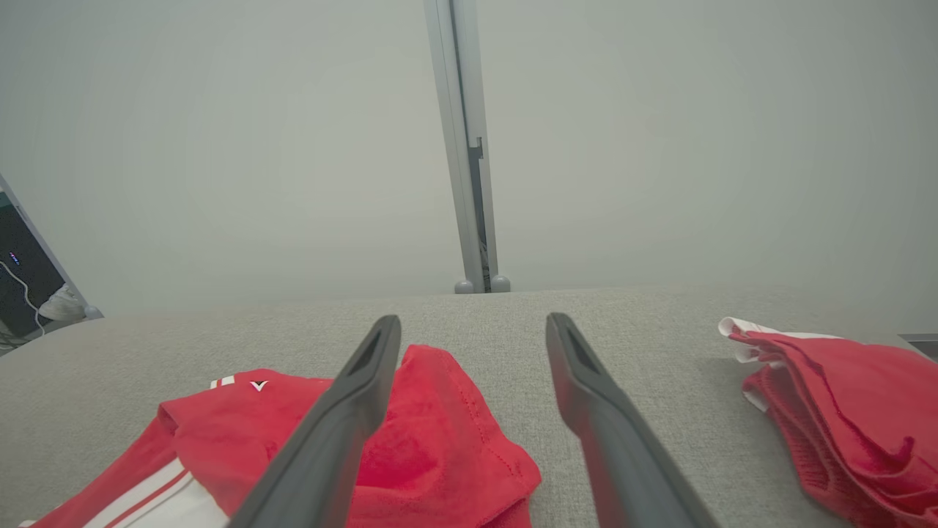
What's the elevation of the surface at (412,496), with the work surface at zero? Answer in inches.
2.5in.

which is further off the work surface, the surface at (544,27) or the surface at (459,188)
The surface at (544,27).

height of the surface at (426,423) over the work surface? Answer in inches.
2.8in.

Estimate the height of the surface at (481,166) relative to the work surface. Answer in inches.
4.1in.

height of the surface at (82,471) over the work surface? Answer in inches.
0.0in.

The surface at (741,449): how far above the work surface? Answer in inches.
0.0in.

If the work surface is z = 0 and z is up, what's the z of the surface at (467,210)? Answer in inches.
1.2in.

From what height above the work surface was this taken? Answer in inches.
7.5in.

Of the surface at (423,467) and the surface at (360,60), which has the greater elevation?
The surface at (360,60).

